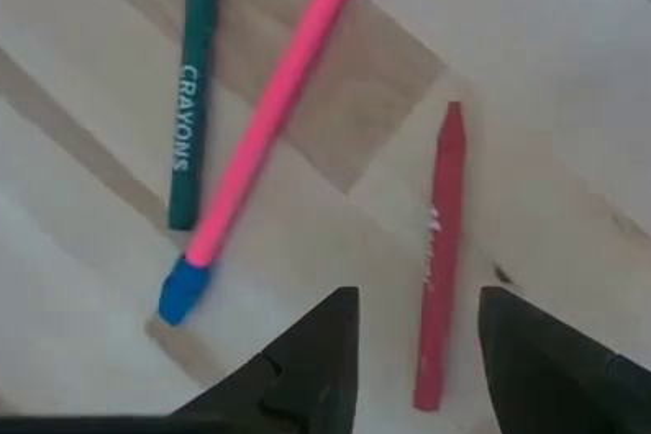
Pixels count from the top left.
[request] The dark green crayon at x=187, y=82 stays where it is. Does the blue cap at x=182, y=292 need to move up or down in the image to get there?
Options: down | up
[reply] up
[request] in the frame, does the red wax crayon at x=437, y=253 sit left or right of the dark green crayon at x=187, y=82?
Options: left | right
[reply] right
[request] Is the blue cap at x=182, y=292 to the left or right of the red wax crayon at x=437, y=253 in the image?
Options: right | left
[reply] left
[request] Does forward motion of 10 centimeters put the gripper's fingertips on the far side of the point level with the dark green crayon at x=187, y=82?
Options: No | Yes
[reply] Yes
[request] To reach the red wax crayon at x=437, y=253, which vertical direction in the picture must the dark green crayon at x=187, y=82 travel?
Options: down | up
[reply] down
